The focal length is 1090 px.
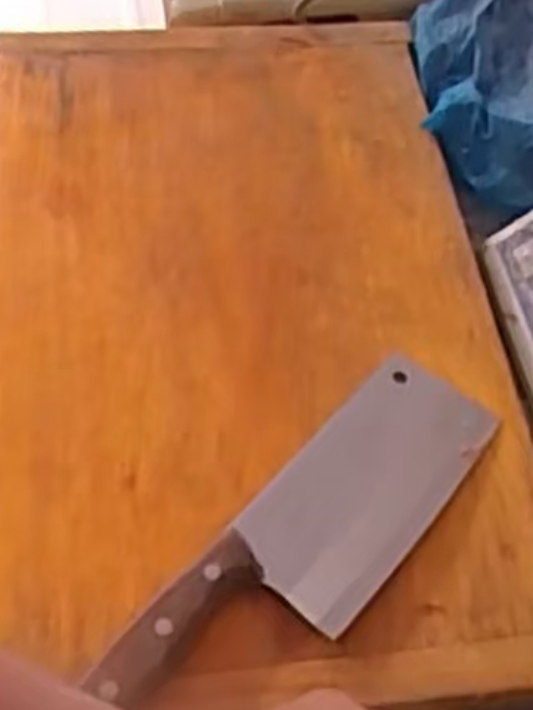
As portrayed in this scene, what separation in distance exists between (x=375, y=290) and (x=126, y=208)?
0.197m

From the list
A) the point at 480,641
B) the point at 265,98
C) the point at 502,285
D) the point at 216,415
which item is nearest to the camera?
the point at 480,641

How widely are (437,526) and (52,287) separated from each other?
0.311 m

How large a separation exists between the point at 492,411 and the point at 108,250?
11.63 inches

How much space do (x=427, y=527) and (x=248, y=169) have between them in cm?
32.6

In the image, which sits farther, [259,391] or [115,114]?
[115,114]

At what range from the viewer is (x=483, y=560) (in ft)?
2.204

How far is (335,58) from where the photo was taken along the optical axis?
0.943m

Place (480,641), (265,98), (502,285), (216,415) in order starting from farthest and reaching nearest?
(265,98) > (502,285) > (216,415) > (480,641)

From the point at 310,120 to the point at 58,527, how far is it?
406 mm

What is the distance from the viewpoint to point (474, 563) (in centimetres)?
67.1

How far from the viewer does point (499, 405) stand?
28.82 inches

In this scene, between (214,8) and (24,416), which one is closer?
(24,416)

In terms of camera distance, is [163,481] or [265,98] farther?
[265,98]

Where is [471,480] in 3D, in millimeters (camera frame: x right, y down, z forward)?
(130, 79, 698)

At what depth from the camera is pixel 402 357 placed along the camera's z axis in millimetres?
753

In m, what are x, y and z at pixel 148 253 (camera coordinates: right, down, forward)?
(-0.086, -0.074, 0.794)

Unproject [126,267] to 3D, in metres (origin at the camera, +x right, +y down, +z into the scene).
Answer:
(-0.100, -0.063, 0.785)

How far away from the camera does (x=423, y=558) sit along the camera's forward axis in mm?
668

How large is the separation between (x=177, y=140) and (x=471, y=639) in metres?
0.442

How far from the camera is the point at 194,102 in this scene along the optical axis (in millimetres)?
904

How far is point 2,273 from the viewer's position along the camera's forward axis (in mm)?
778

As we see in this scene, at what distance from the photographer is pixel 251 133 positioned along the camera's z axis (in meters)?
0.877
